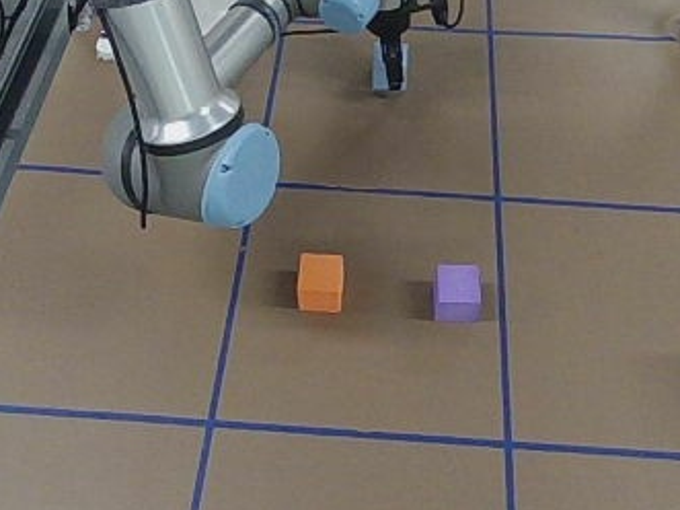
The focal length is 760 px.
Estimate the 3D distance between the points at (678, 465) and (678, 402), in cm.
8.8
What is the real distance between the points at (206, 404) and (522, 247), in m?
0.53
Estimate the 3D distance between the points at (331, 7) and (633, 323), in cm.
62.8
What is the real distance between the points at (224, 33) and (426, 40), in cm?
53.1
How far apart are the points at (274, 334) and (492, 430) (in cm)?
33.1
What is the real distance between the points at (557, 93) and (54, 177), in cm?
88.3
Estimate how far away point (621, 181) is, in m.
1.26
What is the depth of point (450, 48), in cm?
143.6
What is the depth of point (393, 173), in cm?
126.0
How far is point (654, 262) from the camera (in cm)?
116.3
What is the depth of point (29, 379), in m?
1.05
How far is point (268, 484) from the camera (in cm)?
97.0
